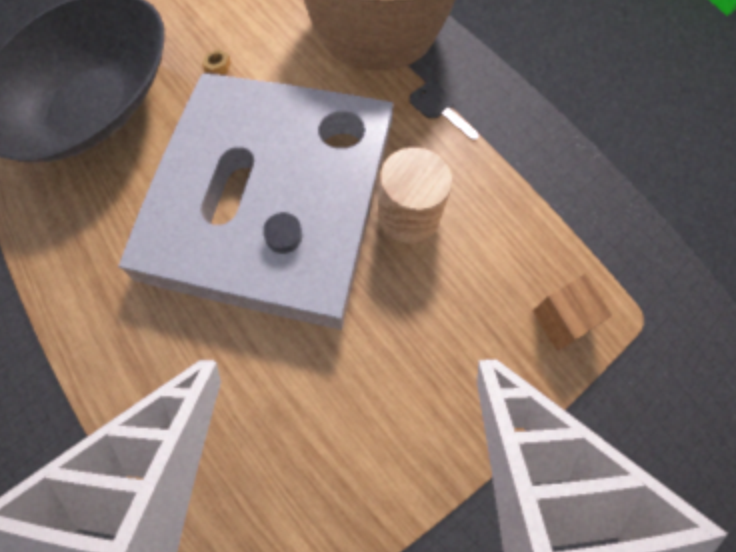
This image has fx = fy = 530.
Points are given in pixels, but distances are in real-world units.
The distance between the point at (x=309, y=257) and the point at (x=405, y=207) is 61 mm.
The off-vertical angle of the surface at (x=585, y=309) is 90°.
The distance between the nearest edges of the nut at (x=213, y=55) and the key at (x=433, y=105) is 141 mm.
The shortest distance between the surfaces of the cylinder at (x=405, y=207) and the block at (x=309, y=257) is 4 mm.
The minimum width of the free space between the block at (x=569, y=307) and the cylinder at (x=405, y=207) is 79 mm.
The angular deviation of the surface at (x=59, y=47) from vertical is 43°.
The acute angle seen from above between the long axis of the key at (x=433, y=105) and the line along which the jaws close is 48°.
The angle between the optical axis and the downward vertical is 20°.
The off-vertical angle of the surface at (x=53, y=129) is 86°.
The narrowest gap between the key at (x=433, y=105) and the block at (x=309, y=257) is 24 mm.
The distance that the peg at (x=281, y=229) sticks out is 9 mm.
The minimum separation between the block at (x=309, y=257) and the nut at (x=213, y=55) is 18 mm.
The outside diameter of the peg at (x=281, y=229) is 22 mm.
